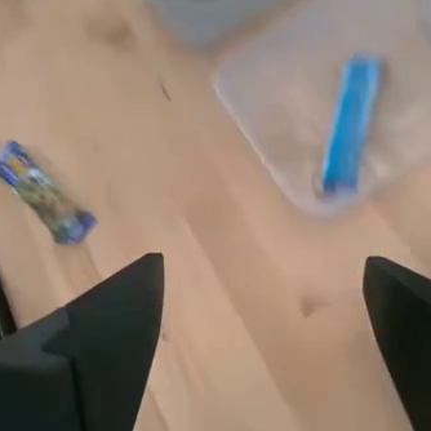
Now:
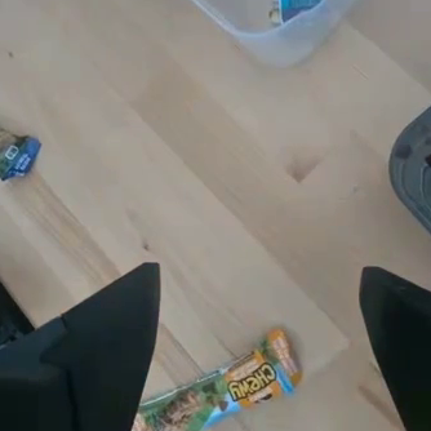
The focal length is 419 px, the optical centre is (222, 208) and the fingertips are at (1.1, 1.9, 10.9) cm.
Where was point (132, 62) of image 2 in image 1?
[193, 181]
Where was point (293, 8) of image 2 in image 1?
[331, 180]
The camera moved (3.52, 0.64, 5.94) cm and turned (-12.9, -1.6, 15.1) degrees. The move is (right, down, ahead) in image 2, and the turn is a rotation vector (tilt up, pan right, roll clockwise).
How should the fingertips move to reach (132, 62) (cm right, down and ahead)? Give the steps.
Match in image 1: (193, 181)
Lens distortion: small
Corrected for the turn = (193, 181) rotated by (12.9, 1.6, -15.1) degrees = (185, 92)
Disparity in x = 185 − 132 = 53 px
Pixels from centre = 185 − 222 = -37 px
Depth = (focal length × move right − pixels from centre × move ahead) ÷ disparity = (419 × 3.52 − (-37) × 5.94) ÷ 53 = (1474.88 − (-219.78)) ÷ 53 = 1694.66 ÷ 53 = 32.0 cm
Right of the camera = (x − centre x) × depth ÷ focal length = (132 − 222) × 32.0 ÷ 419 = -6.9 cm
Down from the camera = (y − centre y) × depth ÷ focal length = (62 − 208) × 32.0 ÷ 419 = -11.2 cm
From the fingertips = (right, down, depth) − fingertips = (-6.9, -11.2, 32.0) − (1.1, 1.9, 10.9) = (-8.0, -13.1, 21.1) cm
Is that point where the fingertips would close? no
